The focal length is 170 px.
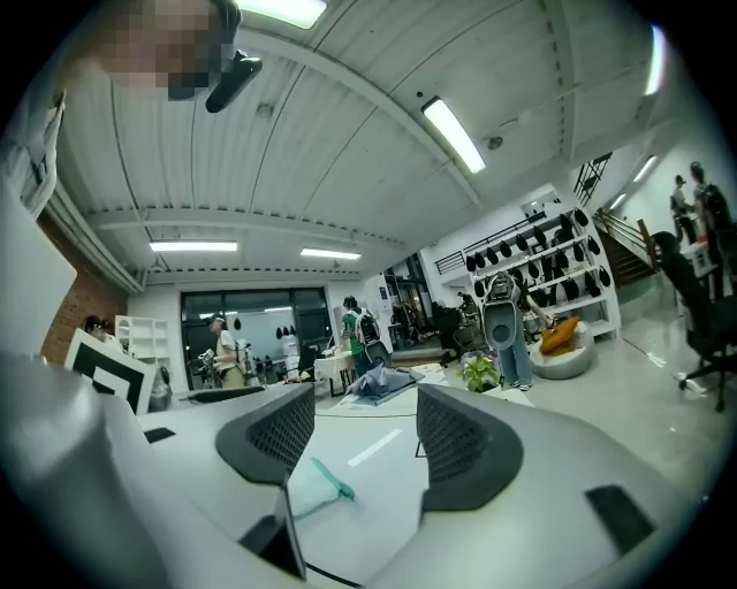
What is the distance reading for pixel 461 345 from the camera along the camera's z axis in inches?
102.44

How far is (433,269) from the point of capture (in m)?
6.23

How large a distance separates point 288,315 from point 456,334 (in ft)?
12.21

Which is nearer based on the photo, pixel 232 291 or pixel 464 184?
pixel 464 184

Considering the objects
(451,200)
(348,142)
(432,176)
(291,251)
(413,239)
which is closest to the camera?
(348,142)

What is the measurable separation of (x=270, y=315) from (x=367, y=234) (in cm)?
290.2

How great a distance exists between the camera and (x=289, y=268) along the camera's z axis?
12.806ft

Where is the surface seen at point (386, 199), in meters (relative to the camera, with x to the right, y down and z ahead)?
(0.326, -1.503, 2.395)

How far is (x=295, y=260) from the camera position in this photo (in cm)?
359.8

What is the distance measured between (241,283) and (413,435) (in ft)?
13.58

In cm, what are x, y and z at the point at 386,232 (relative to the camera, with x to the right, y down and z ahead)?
(43.7, -133.8, 336.0)

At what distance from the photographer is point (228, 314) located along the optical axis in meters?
3.25

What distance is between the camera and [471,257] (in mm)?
2507

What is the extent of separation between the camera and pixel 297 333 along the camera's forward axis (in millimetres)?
4081

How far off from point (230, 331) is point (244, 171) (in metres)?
3.19

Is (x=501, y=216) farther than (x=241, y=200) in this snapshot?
Yes

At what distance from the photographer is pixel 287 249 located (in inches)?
122.05
